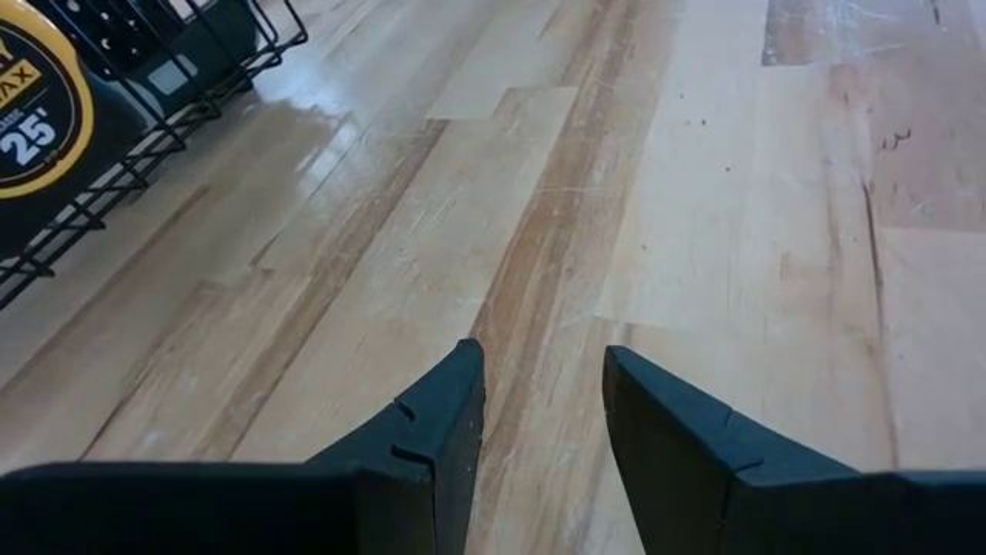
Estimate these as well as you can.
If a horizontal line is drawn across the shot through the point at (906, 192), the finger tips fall below it.
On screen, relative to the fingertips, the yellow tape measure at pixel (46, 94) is higher.
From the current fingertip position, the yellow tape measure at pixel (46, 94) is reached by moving 0.17 meters left, 0.06 meters up and 0.09 meters forward.
